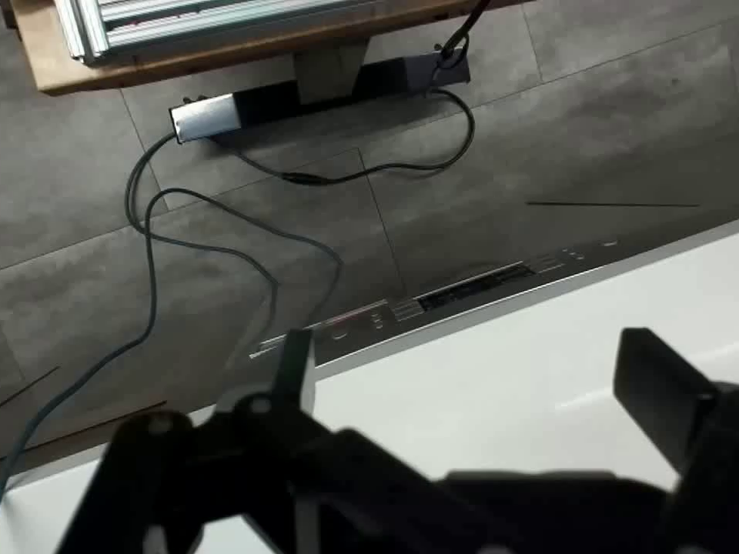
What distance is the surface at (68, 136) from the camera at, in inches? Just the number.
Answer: 51.4
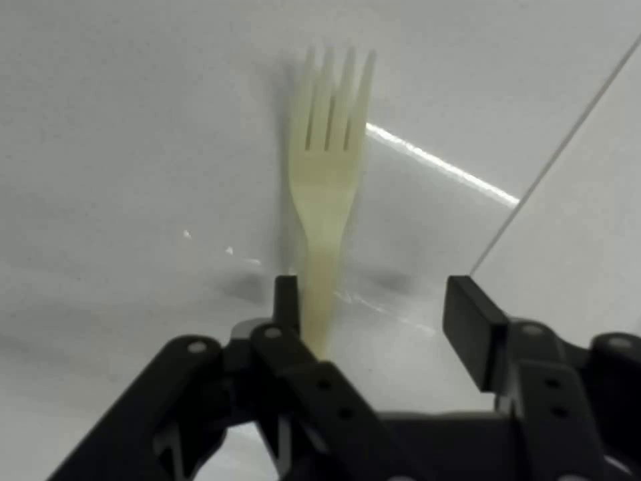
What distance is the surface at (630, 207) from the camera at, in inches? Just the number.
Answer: 7.3
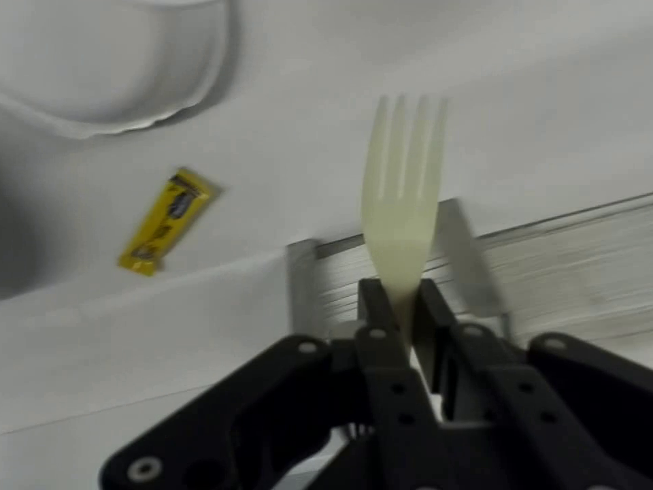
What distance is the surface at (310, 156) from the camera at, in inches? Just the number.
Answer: 13.6
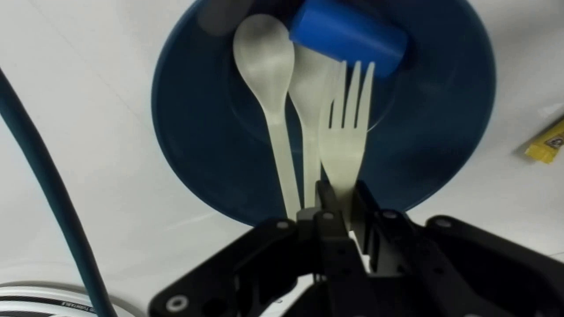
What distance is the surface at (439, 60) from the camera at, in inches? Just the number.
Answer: 6.8
